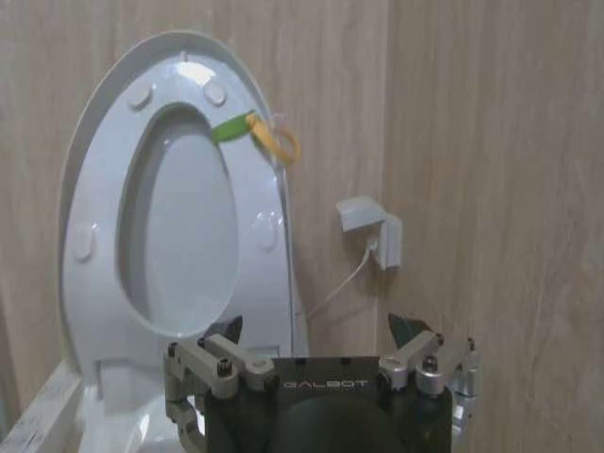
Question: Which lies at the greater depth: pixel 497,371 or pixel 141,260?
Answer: pixel 141,260

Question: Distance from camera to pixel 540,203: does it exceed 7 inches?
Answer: Yes.

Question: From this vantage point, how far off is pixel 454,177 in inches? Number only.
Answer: 21.9

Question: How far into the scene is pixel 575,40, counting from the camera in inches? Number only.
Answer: 13.5

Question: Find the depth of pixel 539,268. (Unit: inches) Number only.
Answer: 15.3

